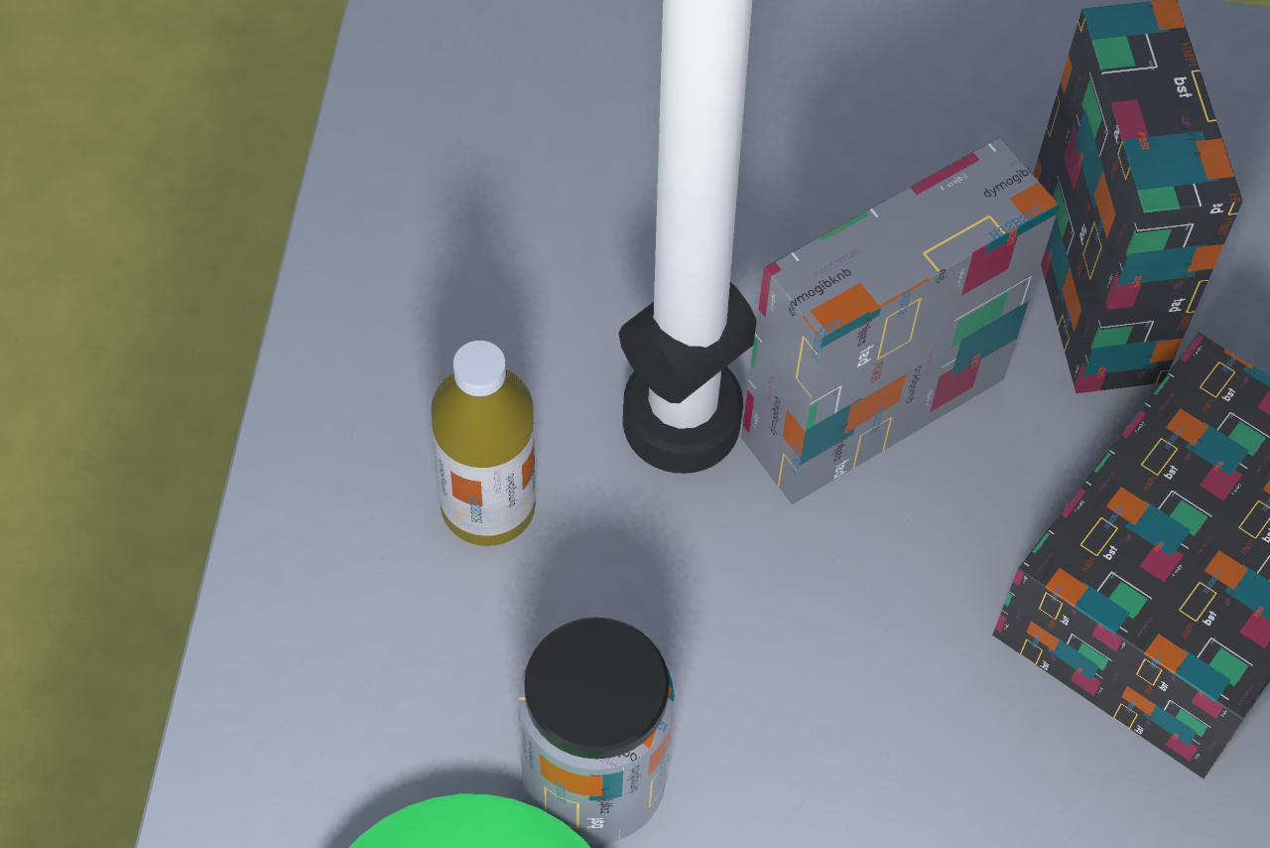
In this picture, how far from the camera is the box at pixel (1132, 194) in centimeters? A rough figure will do. Write numbers in words.
Answer: One hundred forty-three centimetres.
How far does the bottle at pixel (484, 448) lie from the point of view of this shot in centimeters? A rough figure will do. Write numbers in words.
Answer: One hundred forty-three centimetres.
Who is nearer to the camera, the point at (965, 144) or the jar at pixel (595, 728)?
Answer: The jar at pixel (595, 728).
what is distance of the point at (1188, 26) to the camera
I need it in centimeters. A rough figure will do. Write numbers in words.
Answer: One hundred seventy-six centimetres.
Looking at this photo, what's the depth of the point at (847, 461) in centimeters? A rough figure will do. Write numbers in words.
Answer: One hundred fifty-six centimetres.
The point at (1051, 161) vs the point at (30, 253): is the first one farther from the camera? Reply YES or NO.
Answer: NO.
